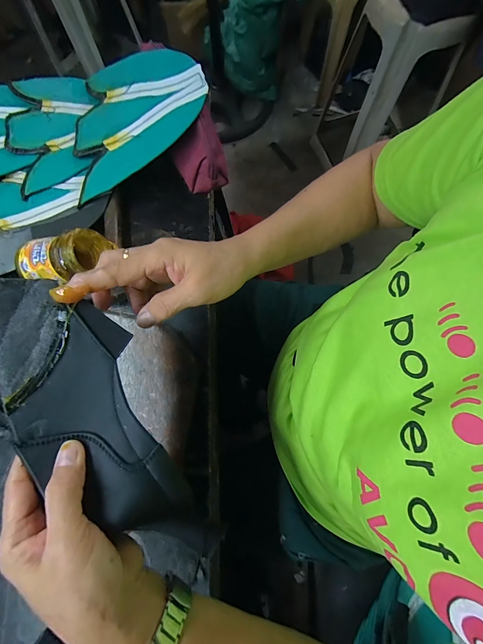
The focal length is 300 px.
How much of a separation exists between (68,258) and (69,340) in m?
0.129

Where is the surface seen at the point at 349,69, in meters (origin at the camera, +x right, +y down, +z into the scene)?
(0.459, -1.070, 1.281)

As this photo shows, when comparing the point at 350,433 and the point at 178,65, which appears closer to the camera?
the point at 350,433

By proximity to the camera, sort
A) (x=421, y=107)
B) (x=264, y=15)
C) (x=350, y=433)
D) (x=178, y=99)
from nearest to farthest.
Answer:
1. (x=350, y=433)
2. (x=178, y=99)
3. (x=264, y=15)
4. (x=421, y=107)

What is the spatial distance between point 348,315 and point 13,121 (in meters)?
0.535

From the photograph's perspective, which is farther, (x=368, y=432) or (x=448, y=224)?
(x=368, y=432)

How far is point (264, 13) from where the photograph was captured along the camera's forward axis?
1.053 m

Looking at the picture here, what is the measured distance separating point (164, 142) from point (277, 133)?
1141mm

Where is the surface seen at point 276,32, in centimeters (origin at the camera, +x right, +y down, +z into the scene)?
(12.8, -106.0, 110.8)

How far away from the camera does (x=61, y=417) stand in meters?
0.214

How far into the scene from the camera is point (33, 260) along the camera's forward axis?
13.19 inches

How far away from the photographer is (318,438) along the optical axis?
12.16 inches

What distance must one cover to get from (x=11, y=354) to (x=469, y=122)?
0.355m

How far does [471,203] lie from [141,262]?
23.0 cm

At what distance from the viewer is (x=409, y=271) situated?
0.218 meters

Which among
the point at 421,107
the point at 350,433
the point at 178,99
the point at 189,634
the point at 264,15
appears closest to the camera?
the point at 189,634

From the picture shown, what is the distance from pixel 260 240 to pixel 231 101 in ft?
4.486

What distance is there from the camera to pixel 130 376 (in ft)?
1.151

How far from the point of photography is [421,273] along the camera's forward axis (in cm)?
20.8

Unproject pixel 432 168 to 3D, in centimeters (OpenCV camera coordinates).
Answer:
(14.8, -11.9, 23.3)

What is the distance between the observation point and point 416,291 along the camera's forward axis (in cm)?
21.1

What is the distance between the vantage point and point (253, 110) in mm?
1361

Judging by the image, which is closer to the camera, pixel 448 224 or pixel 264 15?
pixel 448 224
